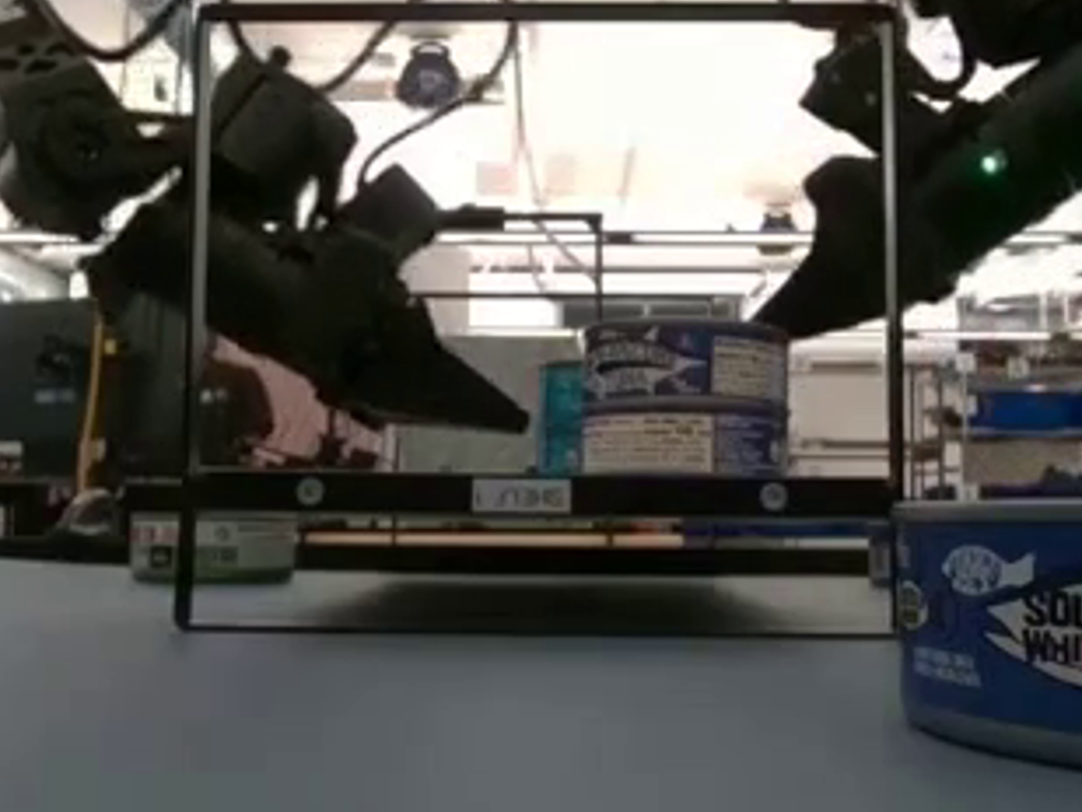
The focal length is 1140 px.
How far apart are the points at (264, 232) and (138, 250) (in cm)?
5.8
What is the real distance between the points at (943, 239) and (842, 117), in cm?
7.0
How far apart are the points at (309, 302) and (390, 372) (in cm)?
7.4
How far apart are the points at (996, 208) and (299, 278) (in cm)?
31.0
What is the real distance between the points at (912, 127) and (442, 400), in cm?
24.1
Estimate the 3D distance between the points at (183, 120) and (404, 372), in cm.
15.4
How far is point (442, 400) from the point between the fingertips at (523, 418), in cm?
4.1
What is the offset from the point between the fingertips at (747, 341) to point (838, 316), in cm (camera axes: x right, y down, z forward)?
3.5, -0.9, -3.7
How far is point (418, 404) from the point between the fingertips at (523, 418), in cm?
5.2
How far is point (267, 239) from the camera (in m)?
0.543
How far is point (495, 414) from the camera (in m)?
0.543
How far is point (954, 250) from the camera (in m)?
0.489
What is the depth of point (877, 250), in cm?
43.6
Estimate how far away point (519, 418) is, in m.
0.546
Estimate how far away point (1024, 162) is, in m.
0.472
